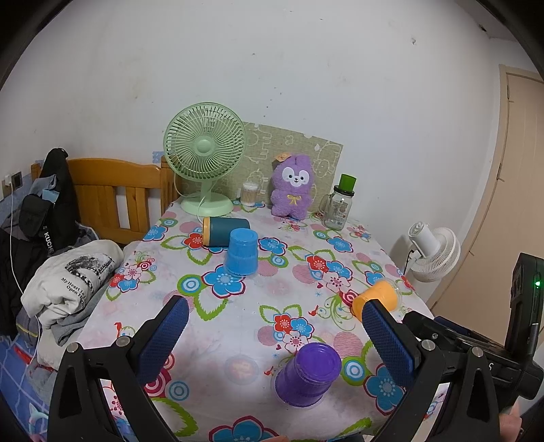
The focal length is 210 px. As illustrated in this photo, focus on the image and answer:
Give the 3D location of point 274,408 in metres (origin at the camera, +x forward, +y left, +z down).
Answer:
(0.196, -0.001, 0.213)

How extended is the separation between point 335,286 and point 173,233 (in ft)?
1.341

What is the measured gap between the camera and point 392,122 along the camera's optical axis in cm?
64.5

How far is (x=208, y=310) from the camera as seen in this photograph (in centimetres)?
31.8

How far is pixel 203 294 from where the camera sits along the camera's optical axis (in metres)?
0.345

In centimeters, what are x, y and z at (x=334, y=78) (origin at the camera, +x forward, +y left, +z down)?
(56.0, -21.5, -56.3)

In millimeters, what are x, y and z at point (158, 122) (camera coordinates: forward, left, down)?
(578, 409, -406)

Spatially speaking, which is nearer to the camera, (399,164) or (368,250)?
(368,250)

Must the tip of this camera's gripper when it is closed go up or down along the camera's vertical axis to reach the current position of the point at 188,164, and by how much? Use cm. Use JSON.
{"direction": "up", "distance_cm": 22.0}

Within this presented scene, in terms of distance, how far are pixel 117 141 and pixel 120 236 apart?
0.409 metres

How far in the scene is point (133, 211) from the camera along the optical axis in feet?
2.295

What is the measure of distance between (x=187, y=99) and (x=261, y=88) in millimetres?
258

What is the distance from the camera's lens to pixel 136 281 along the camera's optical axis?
12.76 inches

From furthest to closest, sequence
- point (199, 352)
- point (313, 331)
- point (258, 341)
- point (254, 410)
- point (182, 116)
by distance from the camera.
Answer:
point (182, 116) → point (313, 331) → point (258, 341) → point (199, 352) → point (254, 410)

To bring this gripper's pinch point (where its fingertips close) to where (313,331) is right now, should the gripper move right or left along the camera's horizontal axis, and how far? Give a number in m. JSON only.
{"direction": "right", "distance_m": 0.067}

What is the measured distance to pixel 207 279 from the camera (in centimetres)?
38.0

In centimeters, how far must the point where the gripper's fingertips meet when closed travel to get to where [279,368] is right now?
19.2

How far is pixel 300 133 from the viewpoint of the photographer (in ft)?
2.185

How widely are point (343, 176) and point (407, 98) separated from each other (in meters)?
0.504

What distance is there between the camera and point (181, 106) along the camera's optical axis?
565 millimetres

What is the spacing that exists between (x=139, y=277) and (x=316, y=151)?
67.6 cm

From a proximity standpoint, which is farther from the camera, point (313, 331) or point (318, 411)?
point (313, 331)

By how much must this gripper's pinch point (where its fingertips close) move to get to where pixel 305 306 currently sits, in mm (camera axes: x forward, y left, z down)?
(239, -60, 94)

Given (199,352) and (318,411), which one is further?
(199,352)

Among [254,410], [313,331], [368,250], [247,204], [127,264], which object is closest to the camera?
[254,410]

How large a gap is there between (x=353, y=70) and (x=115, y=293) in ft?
3.108

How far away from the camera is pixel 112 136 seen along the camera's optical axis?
1.836 ft
